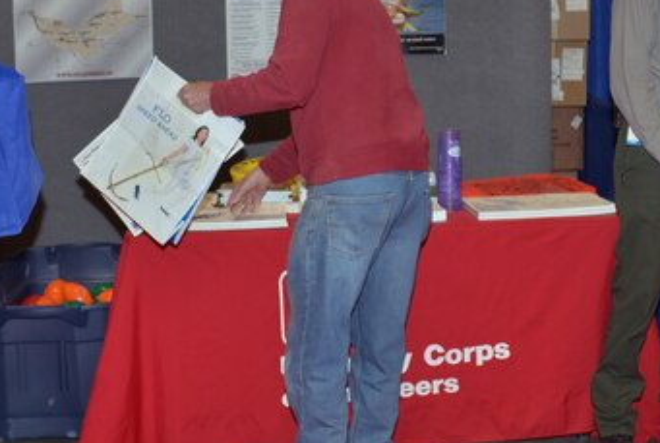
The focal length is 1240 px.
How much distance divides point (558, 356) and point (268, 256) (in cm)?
95

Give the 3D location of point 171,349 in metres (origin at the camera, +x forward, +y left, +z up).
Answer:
(3.70, 0.45, -0.37)

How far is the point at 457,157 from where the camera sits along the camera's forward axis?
3.83 meters

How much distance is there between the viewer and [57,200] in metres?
4.79

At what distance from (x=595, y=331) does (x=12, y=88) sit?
1864 mm

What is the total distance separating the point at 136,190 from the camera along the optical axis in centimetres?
347

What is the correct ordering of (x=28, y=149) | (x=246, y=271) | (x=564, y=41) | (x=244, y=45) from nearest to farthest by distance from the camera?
(x=28, y=149)
(x=246, y=271)
(x=244, y=45)
(x=564, y=41)

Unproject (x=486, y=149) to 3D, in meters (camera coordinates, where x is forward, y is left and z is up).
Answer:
(4.69, -0.60, 0.27)

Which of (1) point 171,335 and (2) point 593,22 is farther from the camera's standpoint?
(2) point 593,22

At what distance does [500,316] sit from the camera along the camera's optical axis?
3762 mm

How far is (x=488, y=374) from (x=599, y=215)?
0.59 metres

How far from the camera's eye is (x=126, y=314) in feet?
11.9

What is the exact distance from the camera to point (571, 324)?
3.79 m

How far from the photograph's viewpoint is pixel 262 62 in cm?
466

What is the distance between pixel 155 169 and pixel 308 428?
2.67ft

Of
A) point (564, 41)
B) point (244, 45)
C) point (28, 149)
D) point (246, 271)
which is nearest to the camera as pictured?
point (28, 149)

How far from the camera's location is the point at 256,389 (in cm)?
377

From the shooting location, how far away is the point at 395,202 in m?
3.18

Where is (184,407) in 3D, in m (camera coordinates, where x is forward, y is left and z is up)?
(3.76, 0.42, -0.54)

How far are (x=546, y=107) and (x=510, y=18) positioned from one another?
0.37 m

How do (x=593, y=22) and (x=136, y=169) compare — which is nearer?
(x=136, y=169)

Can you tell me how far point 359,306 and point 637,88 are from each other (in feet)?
3.35

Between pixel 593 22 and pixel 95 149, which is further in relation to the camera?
pixel 593 22
